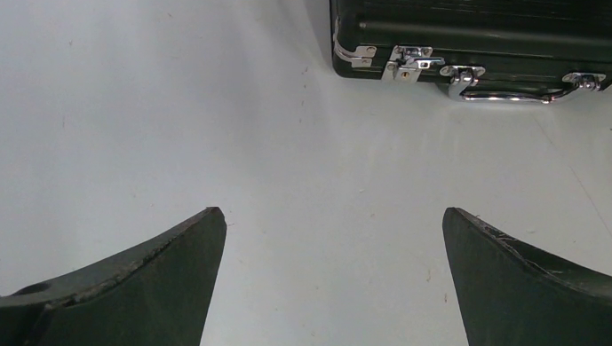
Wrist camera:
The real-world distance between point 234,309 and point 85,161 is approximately 15 cm.
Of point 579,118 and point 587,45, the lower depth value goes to point 587,45.
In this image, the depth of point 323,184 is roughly 28 cm.
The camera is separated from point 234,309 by 25 cm.
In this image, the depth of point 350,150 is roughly 29 cm.
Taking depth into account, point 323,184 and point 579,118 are 24 cm apart.
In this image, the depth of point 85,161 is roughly 28 cm.
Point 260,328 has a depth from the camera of 24 cm.
